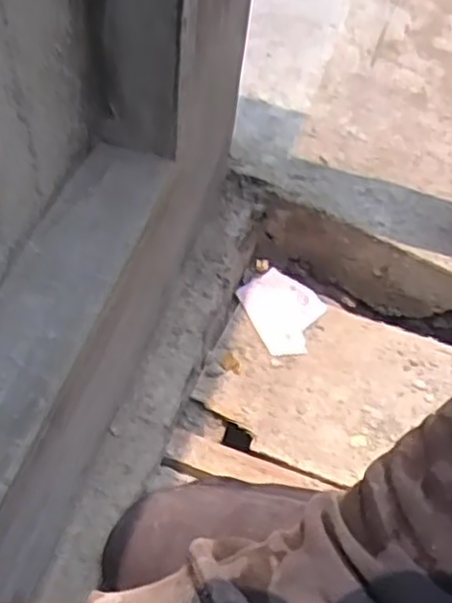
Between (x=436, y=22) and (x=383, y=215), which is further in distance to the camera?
(x=436, y=22)

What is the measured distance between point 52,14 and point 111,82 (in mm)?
93

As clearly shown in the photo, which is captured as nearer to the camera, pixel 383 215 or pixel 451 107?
pixel 383 215

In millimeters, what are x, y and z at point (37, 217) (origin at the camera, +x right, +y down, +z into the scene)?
(-159, -70, 615)

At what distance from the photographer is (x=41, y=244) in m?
0.613

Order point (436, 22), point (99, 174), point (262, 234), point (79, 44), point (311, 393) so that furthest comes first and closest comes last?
1. point (436, 22)
2. point (262, 234)
3. point (311, 393)
4. point (99, 174)
5. point (79, 44)

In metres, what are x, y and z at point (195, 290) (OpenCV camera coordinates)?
(-0.035, -0.012, 0.850)

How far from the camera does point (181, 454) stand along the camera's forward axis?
76.4 centimetres

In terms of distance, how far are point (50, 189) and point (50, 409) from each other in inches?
8.13

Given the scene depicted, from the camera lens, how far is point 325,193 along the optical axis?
36.30 inches

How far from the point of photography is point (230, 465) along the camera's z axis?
762 millimetres

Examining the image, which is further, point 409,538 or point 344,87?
point 344,87

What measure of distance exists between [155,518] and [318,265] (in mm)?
481

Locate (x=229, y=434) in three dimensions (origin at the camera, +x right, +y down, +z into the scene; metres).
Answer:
(0.005, 0.155, 0.829)

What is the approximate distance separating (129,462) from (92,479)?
41mm

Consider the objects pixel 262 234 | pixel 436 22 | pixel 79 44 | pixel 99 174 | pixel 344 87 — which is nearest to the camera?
pixel 79 44

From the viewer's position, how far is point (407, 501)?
0.338 meters

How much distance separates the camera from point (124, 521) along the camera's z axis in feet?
2.050

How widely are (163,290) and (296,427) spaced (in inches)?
8.67

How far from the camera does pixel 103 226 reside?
0.641 m

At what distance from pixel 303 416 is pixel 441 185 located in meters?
0.374

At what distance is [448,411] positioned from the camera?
368mm

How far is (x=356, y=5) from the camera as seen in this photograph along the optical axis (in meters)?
1.208
